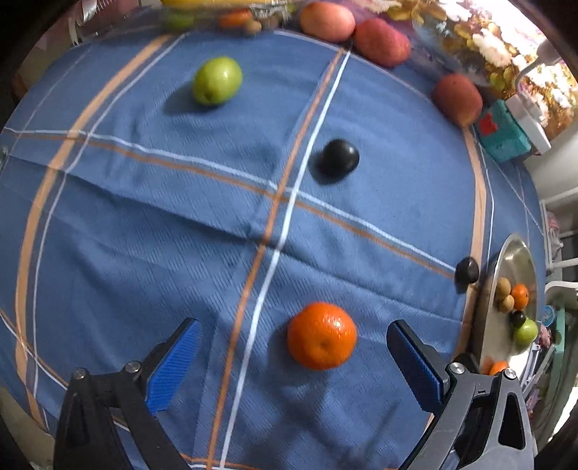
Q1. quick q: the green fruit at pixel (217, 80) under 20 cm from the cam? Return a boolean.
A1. True

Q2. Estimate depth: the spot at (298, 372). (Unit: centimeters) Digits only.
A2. 12.8

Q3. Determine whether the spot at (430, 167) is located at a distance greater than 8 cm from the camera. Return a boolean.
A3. True

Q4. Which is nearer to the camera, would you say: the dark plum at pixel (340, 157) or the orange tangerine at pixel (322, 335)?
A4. orange tangerine

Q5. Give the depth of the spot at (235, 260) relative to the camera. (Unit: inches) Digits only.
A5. 5.1

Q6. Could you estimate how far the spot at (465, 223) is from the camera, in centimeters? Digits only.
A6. 17.8

